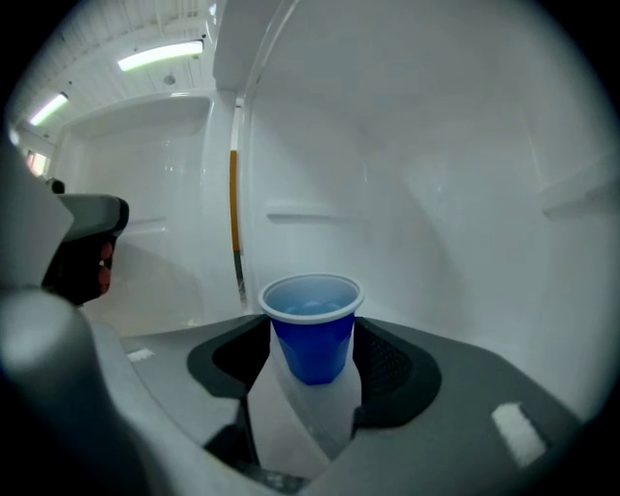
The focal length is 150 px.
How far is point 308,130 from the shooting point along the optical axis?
513mm

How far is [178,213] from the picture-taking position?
44.9 cm

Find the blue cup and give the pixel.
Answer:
(312, 334)
